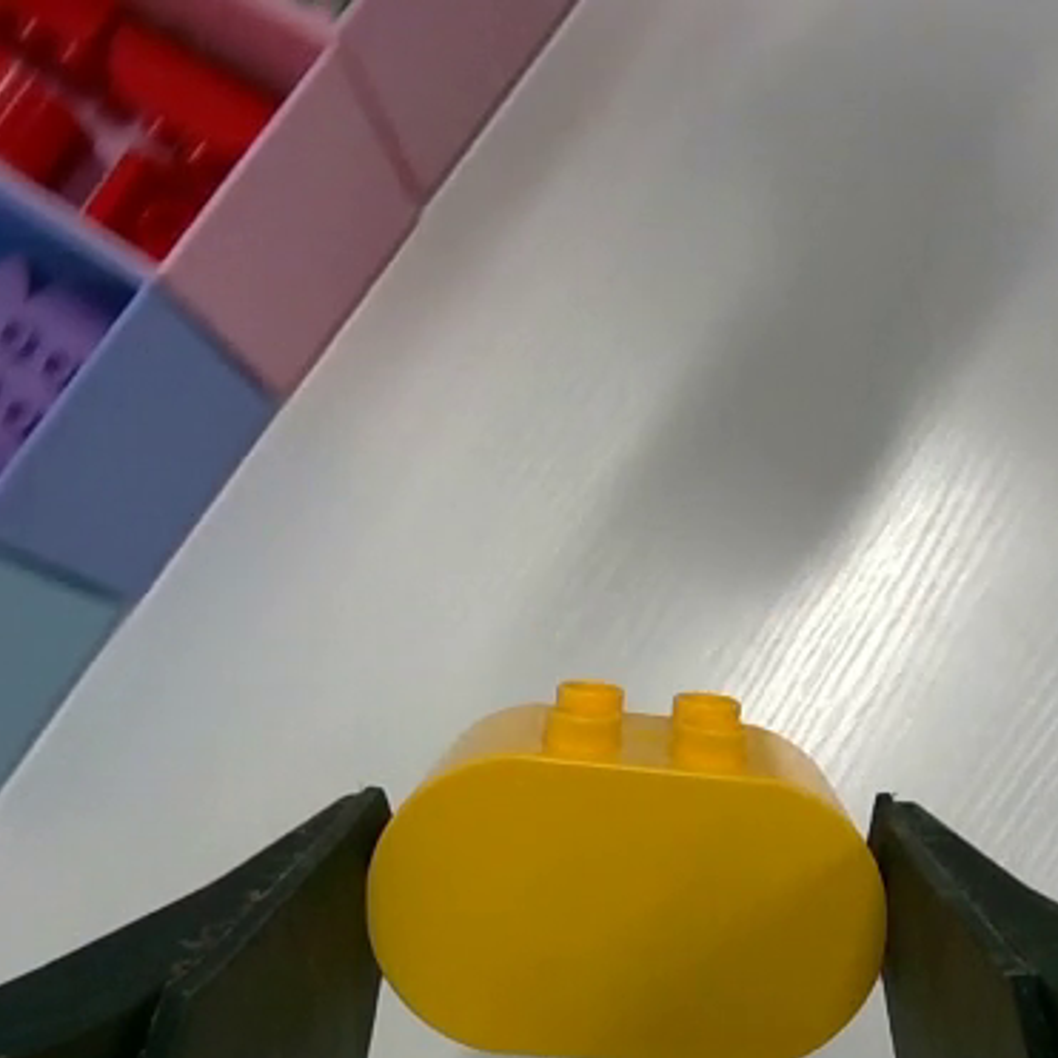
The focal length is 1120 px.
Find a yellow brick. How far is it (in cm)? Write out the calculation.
Position in the image: (625, 891)
Edges: (376, 851), (884, 899)
Size in the image = √((884 - 376)² + (899 - 851)²) = 510 px
Physical size ≈ 6.1 cm
Depth = focal length × physical size / size in the image = 1120 × 6.1 / 510 = 13.4 cm
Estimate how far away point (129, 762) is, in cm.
31.6
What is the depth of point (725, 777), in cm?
13.1
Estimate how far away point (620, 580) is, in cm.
31.4
